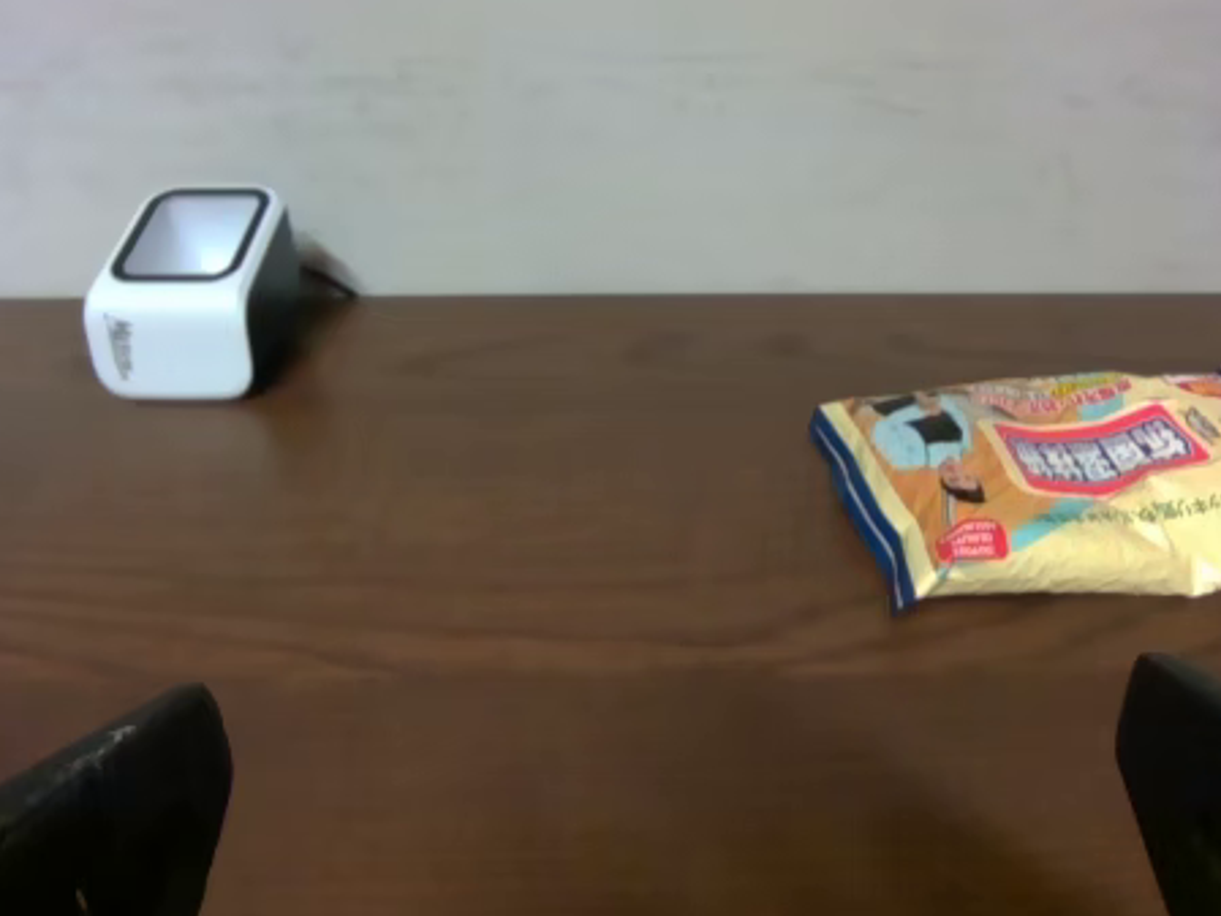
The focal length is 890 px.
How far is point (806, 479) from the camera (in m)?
0.423
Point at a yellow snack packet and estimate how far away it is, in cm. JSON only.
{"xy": [1102, 482], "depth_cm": 36.4}
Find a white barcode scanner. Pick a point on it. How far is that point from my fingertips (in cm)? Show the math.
Where the fingertips would meet: at (648, 752), depth ≈ 9.5 cm
White barcode scanner: at (197, 294), depth ≈ 45.6 cm
Ahead = object depth − fingertip depth = 45.6 − 9.5 = 36.1 cm
Right of the fingertips ≈ -23.5 cm
Down from the fingertips ≈ -10.4 cm
Distance = √(ahead² + right² + down²) = √(36.1² + (-23.5)² + (-10.4)²) = 44.3 cm
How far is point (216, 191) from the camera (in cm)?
51.7
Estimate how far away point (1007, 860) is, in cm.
25.7
